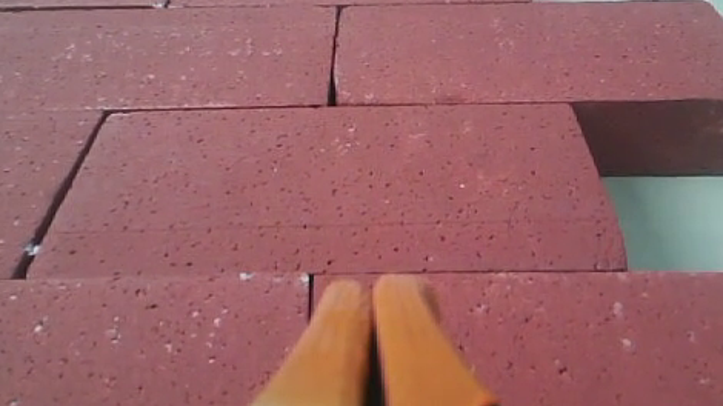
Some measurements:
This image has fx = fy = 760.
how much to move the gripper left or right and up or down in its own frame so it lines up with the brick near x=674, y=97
Right: 6.1in and down: 1.8in.
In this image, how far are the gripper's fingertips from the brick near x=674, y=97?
12.5in.
